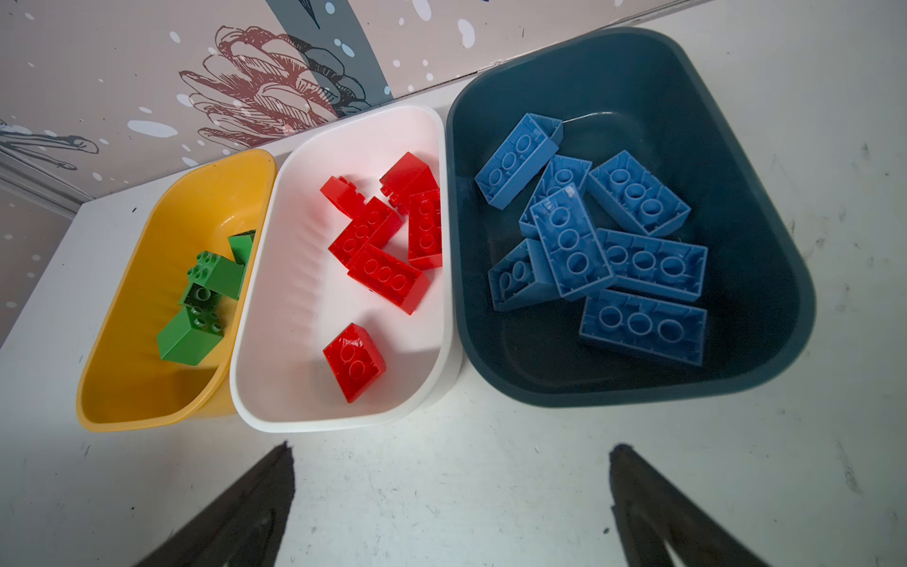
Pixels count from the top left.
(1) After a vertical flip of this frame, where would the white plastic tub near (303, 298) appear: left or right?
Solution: Left
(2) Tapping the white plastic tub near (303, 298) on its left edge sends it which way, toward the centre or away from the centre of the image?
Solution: Toward the centre
